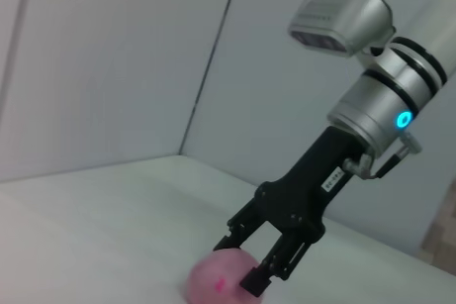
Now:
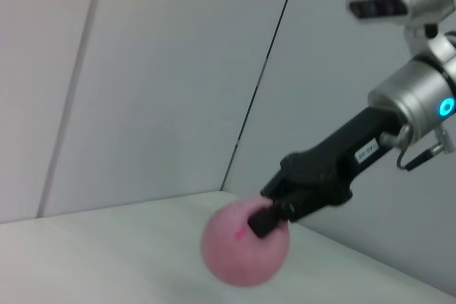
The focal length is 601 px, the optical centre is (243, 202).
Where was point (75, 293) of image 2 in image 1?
[21, 266]
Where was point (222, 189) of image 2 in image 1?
[180, 153]
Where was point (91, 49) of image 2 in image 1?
[31, 2]
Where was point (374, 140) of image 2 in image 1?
moved
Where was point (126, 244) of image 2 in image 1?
[77, 212]
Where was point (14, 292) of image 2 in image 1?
out of view
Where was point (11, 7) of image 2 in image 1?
out of view
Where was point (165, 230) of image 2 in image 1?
[119, 196]
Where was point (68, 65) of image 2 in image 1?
[6, 20]
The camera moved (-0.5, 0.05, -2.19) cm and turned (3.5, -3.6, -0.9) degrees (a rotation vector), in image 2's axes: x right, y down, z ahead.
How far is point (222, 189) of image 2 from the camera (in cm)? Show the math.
Match in image 1: (180, 153)
Lens distortion: small
Corrected for the turn = (180, 153) rotated by (-3.5, 3.6, 0.9) degrees = (219, 189)
Parallax in x = 219 - 222 = -3 px, too small to triangulate
Estimated depth ≈ 95.5 cm
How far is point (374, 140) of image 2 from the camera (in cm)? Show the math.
Match in image 1: it moved, so can't triangulate
Estimated depth ≈ 46.5 cm
